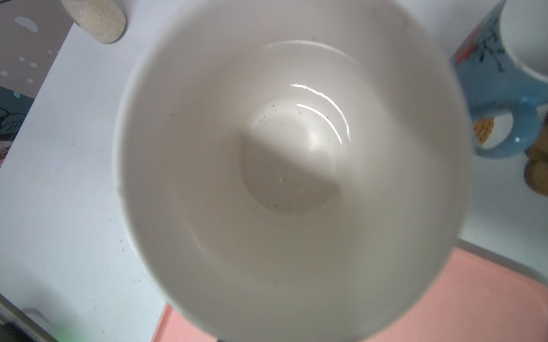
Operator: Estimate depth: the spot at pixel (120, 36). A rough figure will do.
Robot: 0.32 m
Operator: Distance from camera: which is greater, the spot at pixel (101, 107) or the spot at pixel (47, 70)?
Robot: the spot at pixel (47, 70)
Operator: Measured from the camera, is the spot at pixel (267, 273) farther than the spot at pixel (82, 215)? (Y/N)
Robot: N
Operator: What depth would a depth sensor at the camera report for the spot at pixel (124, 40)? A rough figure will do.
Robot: 0.32 m
